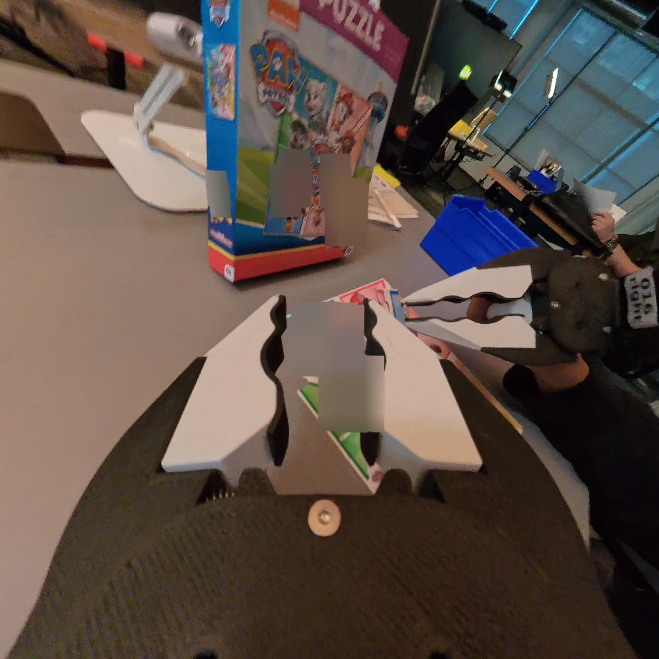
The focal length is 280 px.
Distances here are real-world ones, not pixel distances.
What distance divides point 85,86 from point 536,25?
7.344 meters

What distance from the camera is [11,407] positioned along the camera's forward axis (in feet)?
0.467

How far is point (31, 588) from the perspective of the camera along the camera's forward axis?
4.48 inches

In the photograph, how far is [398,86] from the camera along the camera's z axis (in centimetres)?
35.6

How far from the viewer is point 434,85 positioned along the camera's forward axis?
2.910 meters

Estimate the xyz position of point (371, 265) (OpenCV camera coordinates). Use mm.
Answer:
(63, -96, 413)

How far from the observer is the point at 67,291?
0.189 meters

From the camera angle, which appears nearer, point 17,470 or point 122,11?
point 17,470

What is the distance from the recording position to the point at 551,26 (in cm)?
450.5

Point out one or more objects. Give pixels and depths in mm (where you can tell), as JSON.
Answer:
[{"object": "tall cardboard puzzle box", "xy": [285, 149]}, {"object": "blue plastic bin", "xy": [474, 231], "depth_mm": 469}, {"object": "white flat-based desk stand", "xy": [153, 157], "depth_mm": 313}]

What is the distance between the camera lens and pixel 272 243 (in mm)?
255

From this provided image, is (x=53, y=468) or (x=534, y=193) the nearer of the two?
(x=53, y=468)

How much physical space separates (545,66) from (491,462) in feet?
24.545

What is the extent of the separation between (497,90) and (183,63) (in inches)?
164.30

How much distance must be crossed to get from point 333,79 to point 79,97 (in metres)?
0.319

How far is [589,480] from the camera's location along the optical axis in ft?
1.008

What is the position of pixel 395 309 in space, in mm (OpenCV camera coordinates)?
(86, -26, 361)

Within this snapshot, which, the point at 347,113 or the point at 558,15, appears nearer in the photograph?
the point at 347,113
